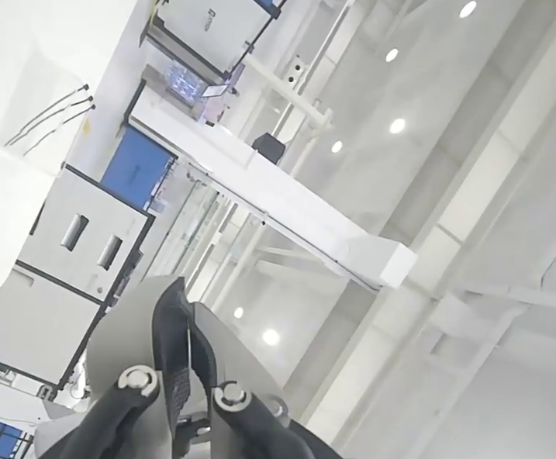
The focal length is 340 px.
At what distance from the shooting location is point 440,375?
9.396ft

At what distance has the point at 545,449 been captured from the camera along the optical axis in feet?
7.469

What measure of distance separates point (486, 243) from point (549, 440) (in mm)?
1513

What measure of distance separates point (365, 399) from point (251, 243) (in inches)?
89.17

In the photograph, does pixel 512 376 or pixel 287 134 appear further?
pixel 287 134

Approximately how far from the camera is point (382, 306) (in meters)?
3.186

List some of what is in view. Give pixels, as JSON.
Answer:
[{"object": "spare zip ties", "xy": [46, 115]}]

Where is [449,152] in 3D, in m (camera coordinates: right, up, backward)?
(1.389, 0.620, -3.749)

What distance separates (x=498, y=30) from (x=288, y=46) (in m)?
1.800

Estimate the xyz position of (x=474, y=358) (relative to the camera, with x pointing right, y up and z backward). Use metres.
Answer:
(1.306, -0.944, -2.806)

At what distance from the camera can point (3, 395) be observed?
2.233 metres

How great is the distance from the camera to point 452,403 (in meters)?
2.643

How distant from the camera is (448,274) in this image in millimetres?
3430

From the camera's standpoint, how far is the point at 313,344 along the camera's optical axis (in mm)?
3500

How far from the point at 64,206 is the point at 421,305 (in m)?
3.022

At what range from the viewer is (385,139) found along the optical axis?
13.641 ft

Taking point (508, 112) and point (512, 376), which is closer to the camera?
point (512, 376)

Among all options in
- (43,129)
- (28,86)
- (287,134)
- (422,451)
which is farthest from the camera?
(287,134)
